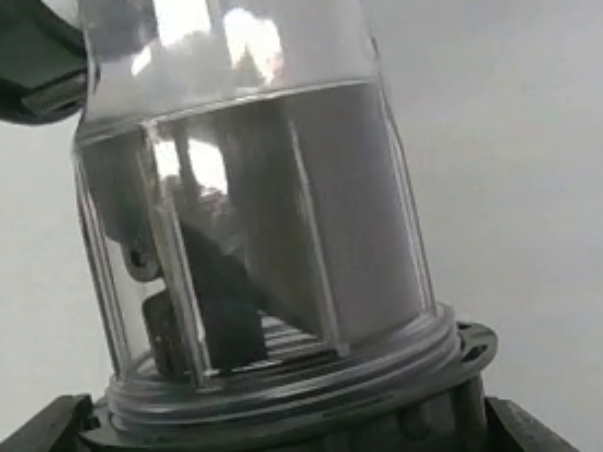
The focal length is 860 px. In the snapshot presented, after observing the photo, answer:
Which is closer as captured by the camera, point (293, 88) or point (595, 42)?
point (293, 88)

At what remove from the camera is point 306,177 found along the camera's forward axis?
0.405 feet

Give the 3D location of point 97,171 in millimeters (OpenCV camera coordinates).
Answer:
(-30, -8, 127)

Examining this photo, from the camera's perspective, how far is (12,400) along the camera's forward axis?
0.302 meters

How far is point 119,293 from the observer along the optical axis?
129 millimetres

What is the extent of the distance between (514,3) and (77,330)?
22.1cm

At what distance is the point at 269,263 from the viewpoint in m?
0.122

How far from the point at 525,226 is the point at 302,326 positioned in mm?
226

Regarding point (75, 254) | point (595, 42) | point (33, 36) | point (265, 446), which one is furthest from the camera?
point (595, 42)

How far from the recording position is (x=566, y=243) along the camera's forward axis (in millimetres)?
329

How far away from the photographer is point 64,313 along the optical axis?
0.314 meters

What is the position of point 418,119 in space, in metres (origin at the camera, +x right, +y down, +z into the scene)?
(0.046, -0.042, 0.345)

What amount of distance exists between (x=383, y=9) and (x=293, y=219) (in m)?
0.256

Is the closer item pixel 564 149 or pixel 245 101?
pixel 245 101

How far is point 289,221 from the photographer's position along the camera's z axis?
0.123 metres

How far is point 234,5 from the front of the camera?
0.123 metres

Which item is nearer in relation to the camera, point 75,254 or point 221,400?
point 221,400

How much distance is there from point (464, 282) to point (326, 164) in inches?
8.19

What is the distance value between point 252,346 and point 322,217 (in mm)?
21

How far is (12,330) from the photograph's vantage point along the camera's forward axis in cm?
31.1

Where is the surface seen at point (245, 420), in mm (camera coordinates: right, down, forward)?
(-8, 27, 117)

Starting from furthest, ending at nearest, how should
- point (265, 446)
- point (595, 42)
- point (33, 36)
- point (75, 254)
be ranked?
1. point (595, 42)
2. point (75, 254)
3. point (33, 36)
4. point (265, 446)

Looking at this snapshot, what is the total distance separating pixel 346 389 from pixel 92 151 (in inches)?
2.01
